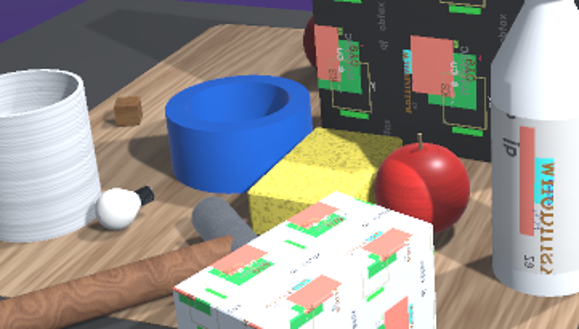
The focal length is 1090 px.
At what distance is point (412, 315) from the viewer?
0.563 m

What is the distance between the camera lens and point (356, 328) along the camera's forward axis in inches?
20.79

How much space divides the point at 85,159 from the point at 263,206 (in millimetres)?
133

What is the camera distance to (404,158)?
0.675 meters

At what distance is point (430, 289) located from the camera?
57.0 cm

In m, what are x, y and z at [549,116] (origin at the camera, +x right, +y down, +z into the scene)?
(0.138, -0.025, 0.572)

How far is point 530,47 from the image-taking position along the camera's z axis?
22.44 inches

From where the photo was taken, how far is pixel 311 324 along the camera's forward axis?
501 mm

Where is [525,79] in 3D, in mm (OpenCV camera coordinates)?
(125, -45, 571)

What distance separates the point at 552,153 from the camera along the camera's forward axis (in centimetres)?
58.1

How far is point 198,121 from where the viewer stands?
77.0 centimetres
